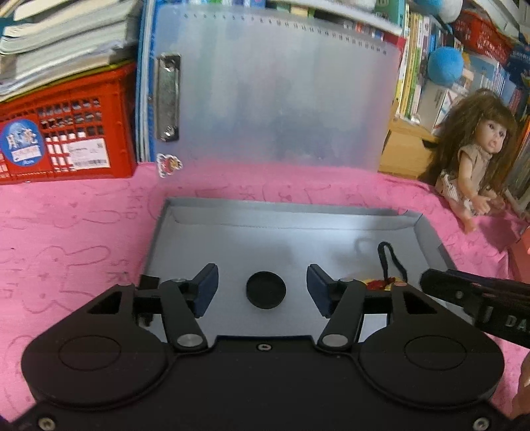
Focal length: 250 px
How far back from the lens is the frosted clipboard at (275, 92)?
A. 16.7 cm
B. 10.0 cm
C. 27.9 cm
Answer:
C. 27.9 cm
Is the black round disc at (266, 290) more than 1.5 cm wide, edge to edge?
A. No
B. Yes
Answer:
B. Yes
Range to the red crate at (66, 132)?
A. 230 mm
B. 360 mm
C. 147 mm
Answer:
A. 230 mm
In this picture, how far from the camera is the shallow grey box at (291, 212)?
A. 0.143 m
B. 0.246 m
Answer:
B. 0.246 m
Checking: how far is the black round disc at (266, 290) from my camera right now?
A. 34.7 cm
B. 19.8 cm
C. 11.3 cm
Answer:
B. 19.8 cm
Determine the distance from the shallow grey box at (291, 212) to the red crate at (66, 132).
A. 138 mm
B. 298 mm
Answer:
B. 298 mm
